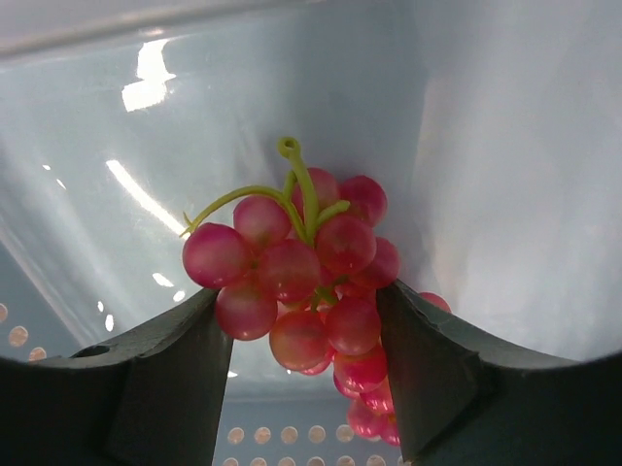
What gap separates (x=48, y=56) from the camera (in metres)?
0.12

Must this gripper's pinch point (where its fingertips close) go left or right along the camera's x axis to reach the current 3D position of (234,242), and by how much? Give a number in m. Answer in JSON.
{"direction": "left", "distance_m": 0.022}

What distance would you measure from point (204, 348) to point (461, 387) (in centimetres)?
6.5

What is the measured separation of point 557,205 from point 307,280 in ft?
0.31

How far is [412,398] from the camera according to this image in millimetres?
98

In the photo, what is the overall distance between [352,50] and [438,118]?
0.04 meters

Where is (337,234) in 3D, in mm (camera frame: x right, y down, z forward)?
(8, 0, 115)

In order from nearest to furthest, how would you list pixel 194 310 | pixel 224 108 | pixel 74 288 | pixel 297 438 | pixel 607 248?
pixel 194 310, pixel 224 108, pixel 607 248, pixel 74 288, pixel 297 438

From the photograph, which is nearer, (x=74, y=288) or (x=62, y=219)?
(x=62, y=219)

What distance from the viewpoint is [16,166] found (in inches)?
5.47

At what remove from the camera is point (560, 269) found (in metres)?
0.15

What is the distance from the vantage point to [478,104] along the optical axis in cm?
11.7

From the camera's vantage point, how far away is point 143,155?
13.4cm

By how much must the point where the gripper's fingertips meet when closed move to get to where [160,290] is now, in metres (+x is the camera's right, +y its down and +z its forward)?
(-0.067, 0.009, 0.023)

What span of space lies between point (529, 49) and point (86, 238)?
173mm

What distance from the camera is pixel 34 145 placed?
134 millimetres

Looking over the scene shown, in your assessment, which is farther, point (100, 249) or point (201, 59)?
point (100, 249)

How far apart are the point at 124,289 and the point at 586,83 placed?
192mm

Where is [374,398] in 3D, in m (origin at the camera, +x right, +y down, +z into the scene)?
(0.023, 0.060, 0.139)

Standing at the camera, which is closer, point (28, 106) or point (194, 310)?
point (194, 310)

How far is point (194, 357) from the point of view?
0.306 ft

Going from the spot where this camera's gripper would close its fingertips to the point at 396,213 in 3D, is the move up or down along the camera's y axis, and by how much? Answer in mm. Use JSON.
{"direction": "up", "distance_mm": 25}

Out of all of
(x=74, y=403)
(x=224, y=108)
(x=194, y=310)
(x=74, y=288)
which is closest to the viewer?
(x=74, y=403)

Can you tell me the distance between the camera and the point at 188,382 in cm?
8.8

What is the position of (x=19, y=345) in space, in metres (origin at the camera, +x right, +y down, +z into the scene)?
(-0.127, 0.048, 0.164)

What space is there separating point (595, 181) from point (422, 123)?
65mm

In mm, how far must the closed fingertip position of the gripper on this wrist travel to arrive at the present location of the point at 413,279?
46
